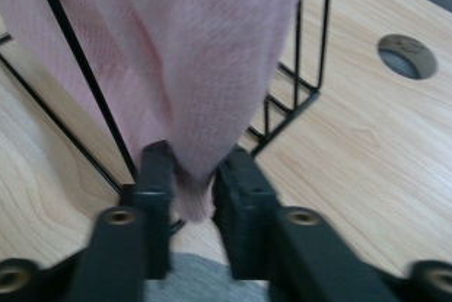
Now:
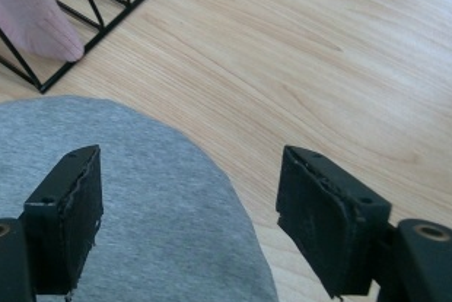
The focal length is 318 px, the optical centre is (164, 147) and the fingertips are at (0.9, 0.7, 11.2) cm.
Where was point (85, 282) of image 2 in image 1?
out of view
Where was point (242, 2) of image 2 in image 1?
[390, 151]
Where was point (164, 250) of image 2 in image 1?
out of view
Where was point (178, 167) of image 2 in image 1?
out of view
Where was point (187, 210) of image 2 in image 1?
out of view
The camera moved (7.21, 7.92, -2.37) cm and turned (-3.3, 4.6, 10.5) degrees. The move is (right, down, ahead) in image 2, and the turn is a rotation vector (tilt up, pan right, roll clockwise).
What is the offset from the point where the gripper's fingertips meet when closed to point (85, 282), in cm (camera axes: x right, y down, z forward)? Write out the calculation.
Match in image 1: out of view, so can't triangulate
Estimated depth ≈ 15.8 cm
Right of the camera = (x − centre x) × depth / focal length = (85 − 164) × 15.8 / 318 = -3.9 cm
Down from the camera = (y − centre y) × depth / focal length = (282 − 147) × 15.8 / 318 = 6.7 cm
Offset = (right, down, depth) − fingertips = (-3.9, 6.7, 15.8) − (0.9, 0.7, 11.2) = (-4.8, 6.0, 4.6) cm
Between the fingers? no
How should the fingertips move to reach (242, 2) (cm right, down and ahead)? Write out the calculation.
Match in image 1: (390, 151)
Lens distortion: small
Without the rotation = (390, 151) rotated by (3.3, -4.6, -10.5) degrees = (350, 96)
Shift in x = 350 − 242 = 108 px
Pixels from centre = 350 − 164 = 186 px
Depth = (focal length × move right − pixels from centre × move ahead) / shift = (318 × 7.21 − 186 × (-2.37)) / 108 = (2292.78 − (-440.82)) / 108 = 2733.6 / 108 = 25.3 cm
Right of the camera = (x − centre x) × depth / focal length = (242 − 164) × 25.3 / 318 = 6.2 cm
Down from the camera = (y − centre y) × depth / focal length = (2 − 147) × 25.3 / 318 = -11.5 cm
Offset = (right, down, depth) − fingertips = (6.2, -11.5, 25.3) − (0.9, 0.7, 11.2) = (5.3, -12.2, 14.1) cm
Between the fingers? no
